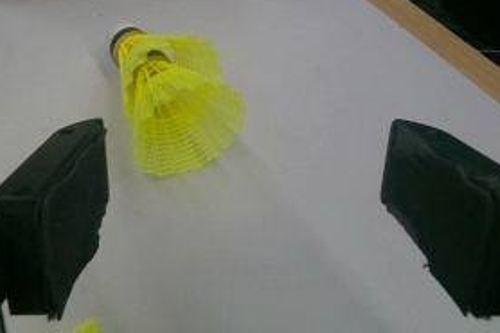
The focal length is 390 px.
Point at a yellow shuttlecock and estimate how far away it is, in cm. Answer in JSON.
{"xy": [184, 110], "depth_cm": 24.0}
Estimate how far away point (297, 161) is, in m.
0.250
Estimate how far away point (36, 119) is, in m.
0.226
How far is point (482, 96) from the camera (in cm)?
33.8
